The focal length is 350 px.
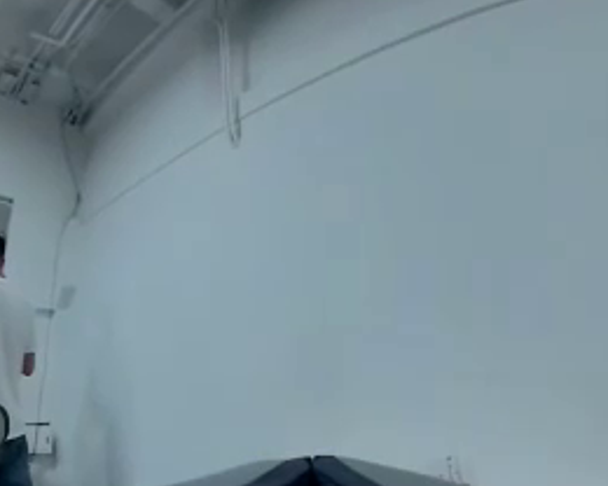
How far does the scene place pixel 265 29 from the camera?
4.950ft

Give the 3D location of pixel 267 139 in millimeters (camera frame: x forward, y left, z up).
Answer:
(1300, 134, 386)

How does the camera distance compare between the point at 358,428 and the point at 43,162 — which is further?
the point at 43,162

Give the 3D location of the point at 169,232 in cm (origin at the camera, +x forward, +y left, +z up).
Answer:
(153.3, 59.7, 5.4)

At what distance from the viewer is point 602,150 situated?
26.23 inches

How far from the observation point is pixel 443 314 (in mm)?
799

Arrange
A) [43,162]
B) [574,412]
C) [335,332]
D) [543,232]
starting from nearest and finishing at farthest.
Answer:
[574,412] < [543,232] < [335,332] < [43,162]

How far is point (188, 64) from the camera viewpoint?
1818 millimetres

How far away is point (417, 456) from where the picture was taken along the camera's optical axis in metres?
0.738

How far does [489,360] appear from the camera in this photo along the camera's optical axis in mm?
709

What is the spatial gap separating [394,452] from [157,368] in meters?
1.051

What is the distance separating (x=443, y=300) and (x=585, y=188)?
16.85 inches

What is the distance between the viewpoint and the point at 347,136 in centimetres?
109.5

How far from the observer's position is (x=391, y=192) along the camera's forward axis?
0.960 m

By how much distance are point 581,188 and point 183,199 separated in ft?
4.687

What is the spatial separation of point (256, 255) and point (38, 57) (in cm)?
207.2

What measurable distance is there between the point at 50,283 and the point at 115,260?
0.797 metres

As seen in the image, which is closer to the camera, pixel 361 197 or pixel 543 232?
pixel 543 232

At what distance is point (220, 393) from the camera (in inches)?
45.20

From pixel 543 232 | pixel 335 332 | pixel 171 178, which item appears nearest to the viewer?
pixel 543 232

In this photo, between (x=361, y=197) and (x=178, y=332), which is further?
(x=178, y=332)

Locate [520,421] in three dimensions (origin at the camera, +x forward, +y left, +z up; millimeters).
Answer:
(634, -475, -383)

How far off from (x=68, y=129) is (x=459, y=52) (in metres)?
2.657
